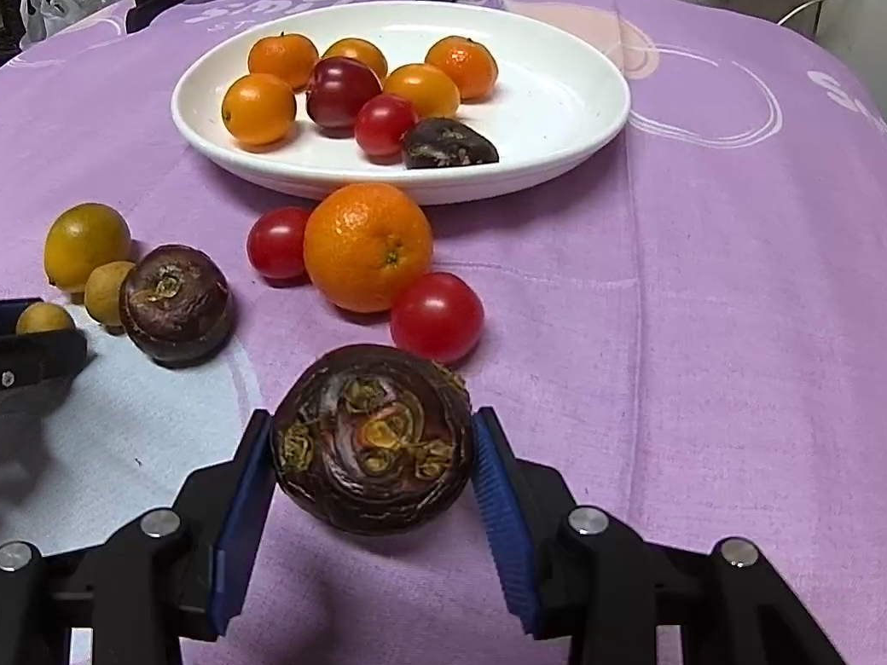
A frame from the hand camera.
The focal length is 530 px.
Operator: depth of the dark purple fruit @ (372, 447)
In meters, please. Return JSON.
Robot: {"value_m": 0.10}
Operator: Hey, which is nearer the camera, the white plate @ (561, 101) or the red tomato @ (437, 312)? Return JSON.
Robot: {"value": "red tomato"}
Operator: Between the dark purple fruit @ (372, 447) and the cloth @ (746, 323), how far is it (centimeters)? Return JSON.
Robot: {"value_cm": 16}
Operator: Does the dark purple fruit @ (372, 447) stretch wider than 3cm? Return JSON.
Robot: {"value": true}
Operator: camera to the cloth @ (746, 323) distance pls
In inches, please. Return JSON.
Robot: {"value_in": 7}
